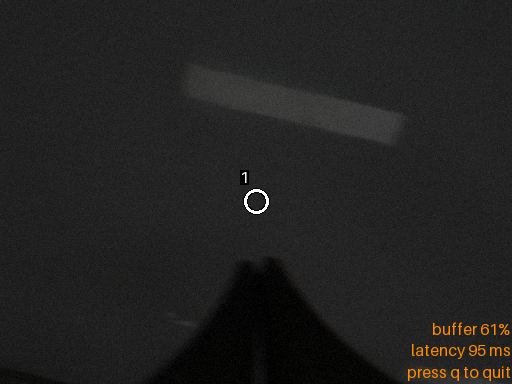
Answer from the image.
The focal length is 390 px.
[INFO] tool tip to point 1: 7.6 cm
